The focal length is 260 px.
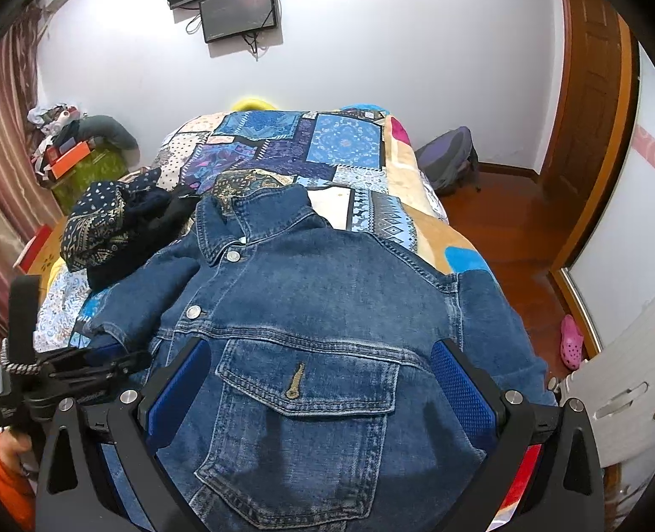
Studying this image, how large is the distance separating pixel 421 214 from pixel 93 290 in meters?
0.654

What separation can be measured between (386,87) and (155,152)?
1.533 meters

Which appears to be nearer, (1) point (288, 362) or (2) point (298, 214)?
(1) point (288, 362)

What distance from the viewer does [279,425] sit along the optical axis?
0.152 meters

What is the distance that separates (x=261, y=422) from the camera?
152mm

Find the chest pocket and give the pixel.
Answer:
(301,394)

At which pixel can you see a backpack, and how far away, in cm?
(450, 157), 122.7 cm

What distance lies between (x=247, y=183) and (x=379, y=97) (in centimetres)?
127.1

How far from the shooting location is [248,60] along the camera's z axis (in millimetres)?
1055

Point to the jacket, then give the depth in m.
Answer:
(327, 318), 0.214 m

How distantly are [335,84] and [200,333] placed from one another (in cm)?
147.8

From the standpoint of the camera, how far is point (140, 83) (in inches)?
39.14

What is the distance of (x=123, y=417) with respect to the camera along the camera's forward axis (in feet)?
0.162

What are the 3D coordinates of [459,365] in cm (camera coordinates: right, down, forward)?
(5.2, 3.8, 8.7)

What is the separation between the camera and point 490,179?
1.526 metres

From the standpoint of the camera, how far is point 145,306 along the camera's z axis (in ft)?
0.856

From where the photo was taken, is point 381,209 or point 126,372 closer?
point 126,372

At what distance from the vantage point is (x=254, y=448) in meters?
0.139

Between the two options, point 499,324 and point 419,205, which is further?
point 419,205

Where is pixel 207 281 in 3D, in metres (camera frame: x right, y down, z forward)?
(-0.135, 0.017, 0.273)
